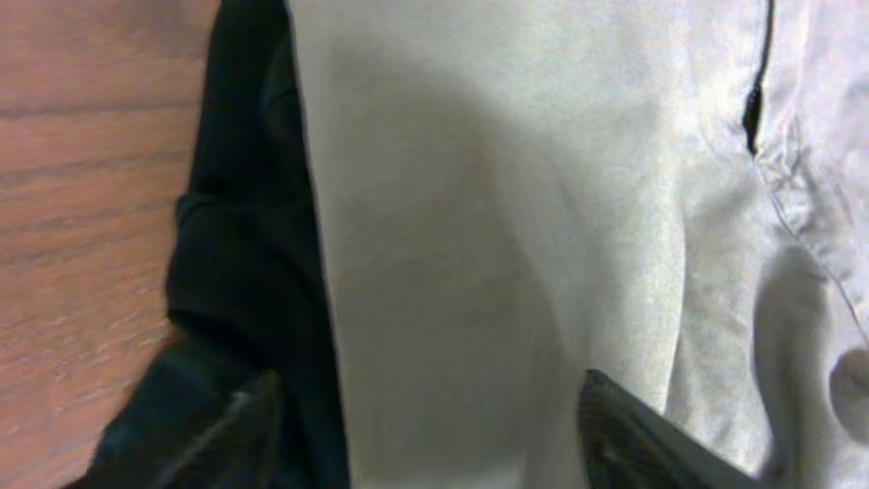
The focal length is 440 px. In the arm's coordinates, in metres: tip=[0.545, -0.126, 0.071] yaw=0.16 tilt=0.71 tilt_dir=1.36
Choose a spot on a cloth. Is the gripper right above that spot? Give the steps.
Cloth: at (568, 235)
Spot straight below the gripper: (415, 398)
Error right in the image ~ 0.042 m
Error up in the image ~ 0.042 m
Image right, in the arm's axes = (cos(yaw), sin(yaw)) = (cos(0.16), sin(0.16)) = (0.987, 0.159)
Image up, in the arm's axes = (-sin(yaw), cos(yaw)) = (-0.159, 0.987)
Move = error right * image right + error up * image up = 0.042 * (0.987, 0.159) + 0.042 * (-0.159, 0.987) = (0.035, 0.048) m
Target = tip + move = (0.545, -0.126) + (0.035, 0.048) = (0.580, -0.078) m
Length of the move = sqrt(0.035**2 + 0.048**2) = 0.059 m
Lined up (within 0.02 m)? 0.059 >= 0.02, so no
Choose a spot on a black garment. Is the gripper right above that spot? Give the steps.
Black garment: at (246, 296)
Spot straight below the gripper: (415, 398)
Error right in the image ~ -0.044 m
Error up in the image ~ 0.026 m
Image right, in the arm's axes = (cos(yaw), sin(yaw)) = (cos(0.16), sin(0.16)) = (0.987, 0.159)
Image up, in the arm's axes = (-sin(yaw), cos(yaw)) = (-0.159, 0.987)
Move = error right * image right + error up * image up = -0.044 * (0.987, 0.159) + 0.026 * (-0.159, 0.987) = (-0.048, 0.019) m
Target = tip + move = (0.545, -0.126) + (-0.048, 0.019) = (0.497, -0.107) m
Length of the move = sqrt((-0.048)**2 + 0.019**2) = 0.052 m
Lined up (within 0.02 m)? 0.052 >= 0.02, so no
